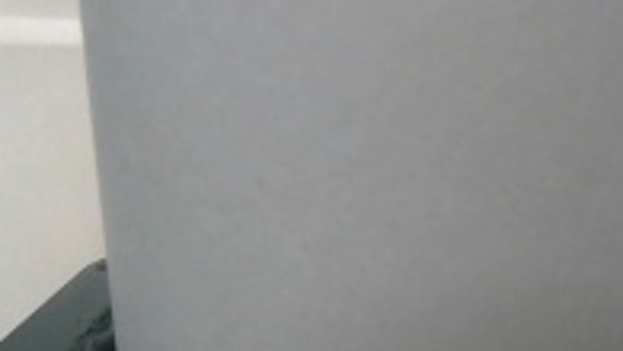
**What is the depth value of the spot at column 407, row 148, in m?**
Looks like 0.043 m.

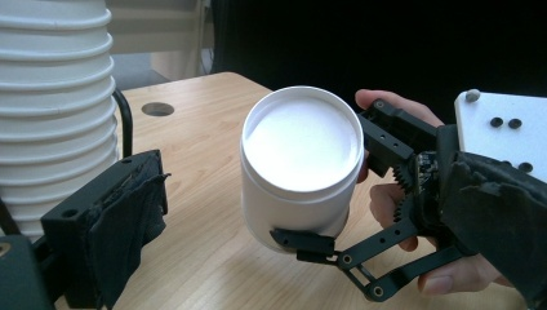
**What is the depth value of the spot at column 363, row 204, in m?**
Looks like 0.354 m.

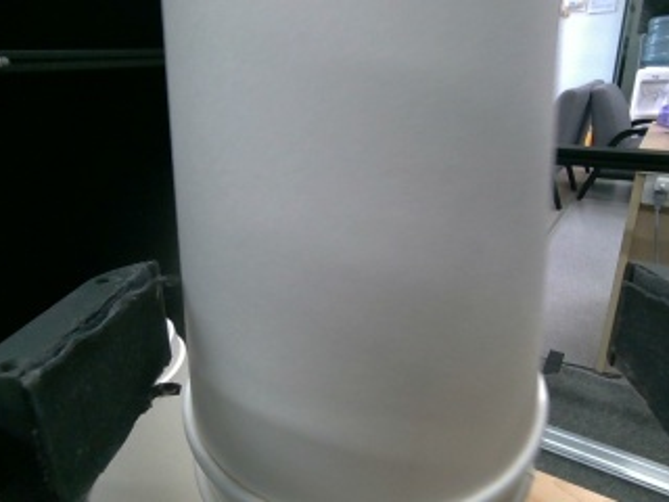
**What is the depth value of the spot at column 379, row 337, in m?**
Looks like 0.073 m.

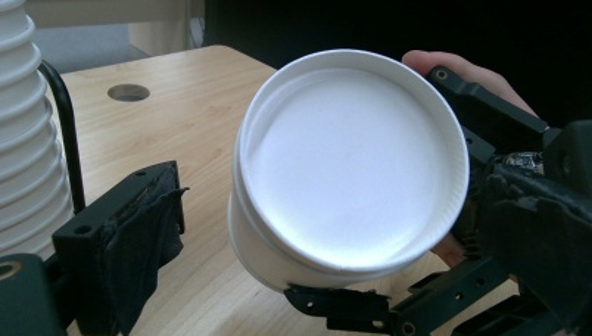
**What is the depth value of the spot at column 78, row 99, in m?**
Looks like 0.377 m.

